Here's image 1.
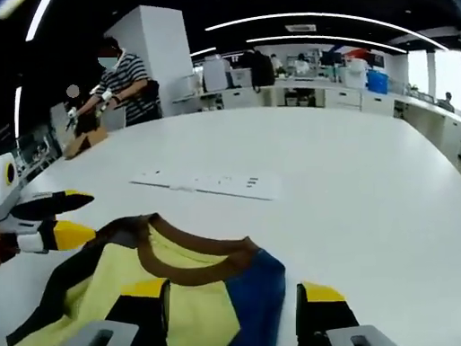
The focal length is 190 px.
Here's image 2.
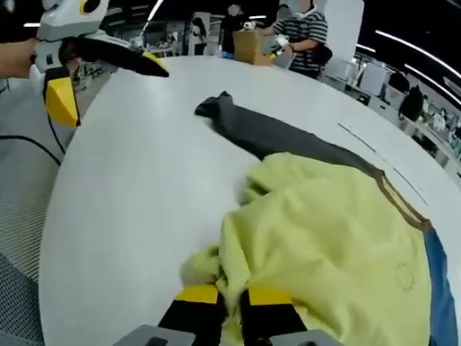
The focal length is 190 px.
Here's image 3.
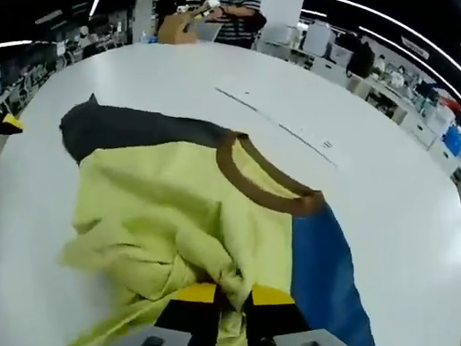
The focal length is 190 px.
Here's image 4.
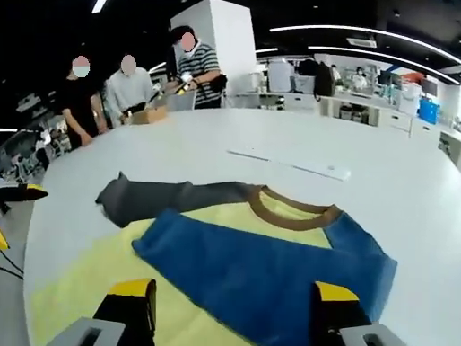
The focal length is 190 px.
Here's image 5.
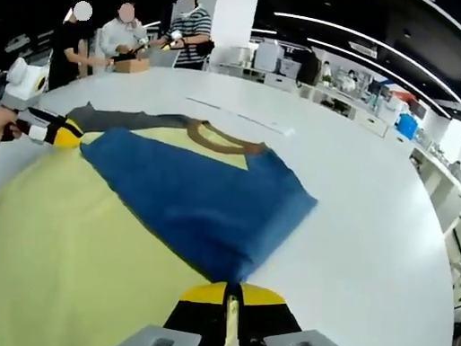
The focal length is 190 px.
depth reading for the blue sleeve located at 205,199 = 18 cm
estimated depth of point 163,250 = 13 cm
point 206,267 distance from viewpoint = 12 cm
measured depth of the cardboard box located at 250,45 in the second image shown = 107 cm
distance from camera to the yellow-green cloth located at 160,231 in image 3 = 11 cm
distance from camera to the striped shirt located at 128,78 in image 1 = 110 cm
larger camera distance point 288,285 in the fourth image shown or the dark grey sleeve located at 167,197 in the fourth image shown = the dark grey sleeve located at 167,197 in the fourth image shown
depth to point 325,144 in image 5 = 36 cm
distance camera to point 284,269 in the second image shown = 10 cm
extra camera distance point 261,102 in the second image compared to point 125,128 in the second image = 15 cm
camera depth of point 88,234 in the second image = 13 cm
